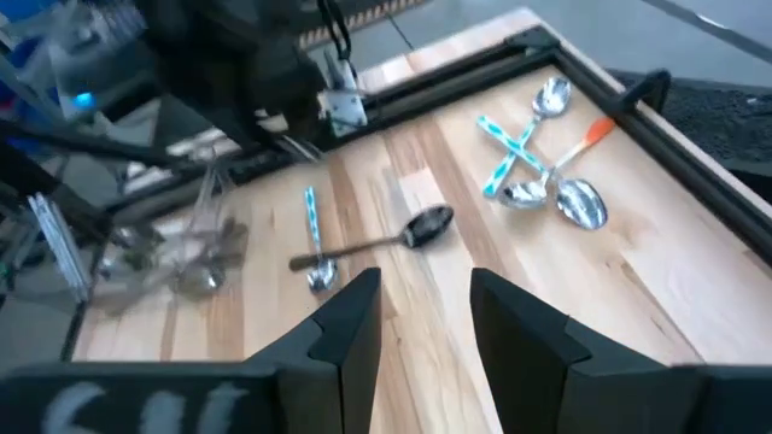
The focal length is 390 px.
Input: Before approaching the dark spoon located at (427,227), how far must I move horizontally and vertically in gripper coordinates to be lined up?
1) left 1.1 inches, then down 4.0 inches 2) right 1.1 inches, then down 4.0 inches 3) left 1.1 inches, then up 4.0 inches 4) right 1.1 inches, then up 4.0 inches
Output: 2) right 1.1 inches, then down 4.0 inches
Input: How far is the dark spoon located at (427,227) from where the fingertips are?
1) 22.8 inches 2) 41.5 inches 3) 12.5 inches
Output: 3) 12.5 inches
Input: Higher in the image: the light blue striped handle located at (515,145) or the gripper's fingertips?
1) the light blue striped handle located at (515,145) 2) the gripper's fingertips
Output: 1) the light blue striped handle located at (515,145)
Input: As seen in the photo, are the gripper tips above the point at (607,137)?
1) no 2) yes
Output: 1) no
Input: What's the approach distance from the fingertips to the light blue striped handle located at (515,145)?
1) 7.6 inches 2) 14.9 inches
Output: 2) 14.9 inches
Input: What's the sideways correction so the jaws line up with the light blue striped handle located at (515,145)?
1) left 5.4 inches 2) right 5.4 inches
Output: 2) right 5.4 inches
